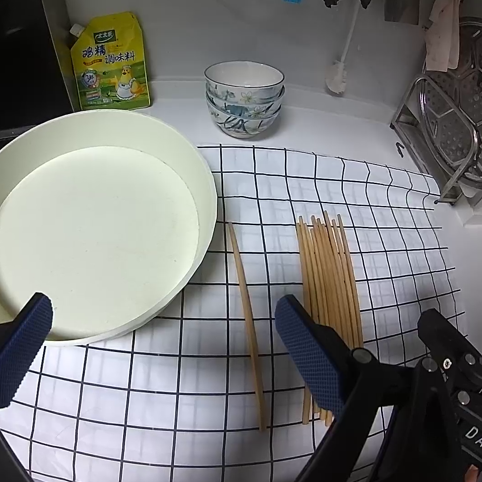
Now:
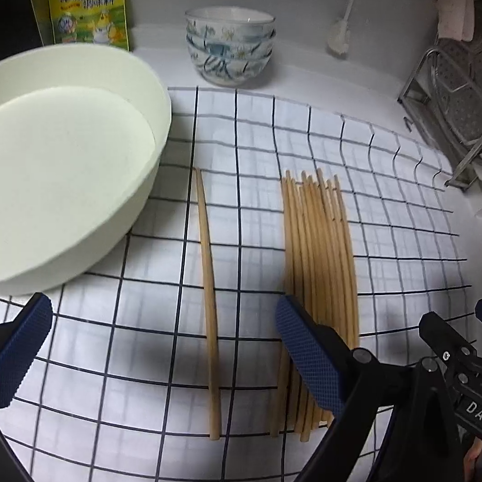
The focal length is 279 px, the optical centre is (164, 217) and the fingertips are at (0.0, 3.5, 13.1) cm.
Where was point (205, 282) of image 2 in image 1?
[245, 315]
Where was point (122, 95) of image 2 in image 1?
[157, 157]
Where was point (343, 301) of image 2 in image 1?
[349, 320]
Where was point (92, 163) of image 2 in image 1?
[146, 224]
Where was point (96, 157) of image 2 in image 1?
[148, 219]
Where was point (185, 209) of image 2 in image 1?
[224, 258]
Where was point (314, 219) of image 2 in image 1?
[323, 255]
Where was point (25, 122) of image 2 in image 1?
[72, 183]
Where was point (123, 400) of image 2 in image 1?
[192, 411]
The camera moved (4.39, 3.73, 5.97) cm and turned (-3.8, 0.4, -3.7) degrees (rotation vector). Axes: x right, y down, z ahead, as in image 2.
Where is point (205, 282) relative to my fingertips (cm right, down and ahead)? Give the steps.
Same point in image 1: (245, 315)
Lens distortion: too large to triangulate
Depth by eye ≈ 21.6 cm
Right of the camera ≈ 3.3 cm
Down from the camera ≈ 5.2 cm
From the fingertips = (right, down, depth) - fingertips = (3.3, 5.2, 21.6) - (0.0, 3.5, 13.1) = (3.3, 1.7, 8.5) cm
Between the fingers? no
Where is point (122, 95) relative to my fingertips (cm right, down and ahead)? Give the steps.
Same point in image 1: (157, 157)
Lens distortion: too large to triangulate
Depth by eye ≈ 29.5 cm
Right of the camera ≈ -4.8 cm
Down from the camera ≈ -14.0 cm
From the fingertips = (right, down, depth) - fingertips = (-4.8, -14.0, 29.5) - (0.0, 3.5, 13.1) = (-4.8, -17.5, 16.4) cm
Between the fingers? no
